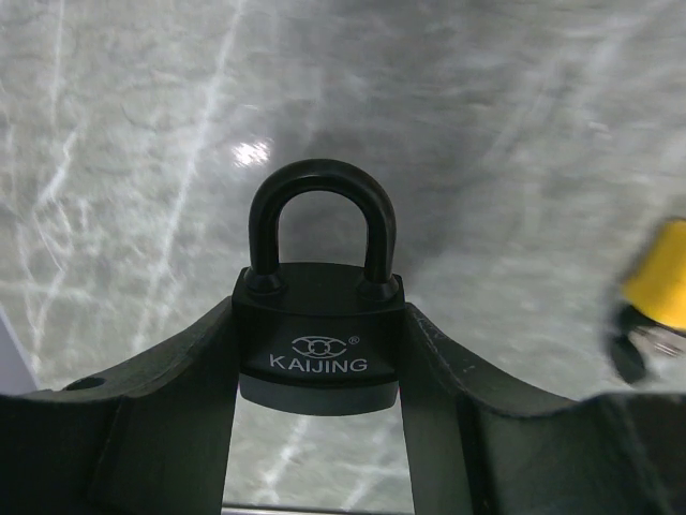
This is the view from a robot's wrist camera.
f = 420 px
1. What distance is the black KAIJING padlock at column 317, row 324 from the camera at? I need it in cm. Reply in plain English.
In camera coordinates, the black KAIJING padlock at column 317, row 324 has a depth of 12.1 cm.
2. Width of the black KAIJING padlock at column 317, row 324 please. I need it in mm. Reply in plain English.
The physical width of the black KAIJING padlock at column 317, row 324 comes out to 52 mm.
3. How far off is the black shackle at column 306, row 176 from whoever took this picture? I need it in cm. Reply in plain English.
The estimated depth of the black shackle at column 306, row 176 from the camera is 10.8 cm.
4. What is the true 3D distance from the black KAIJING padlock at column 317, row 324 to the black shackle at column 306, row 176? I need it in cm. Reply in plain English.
A straight line from the black KAIJING padlock at column 317, row 324 to the black shackle at column 306, row 176 would be 4.2 cm long.
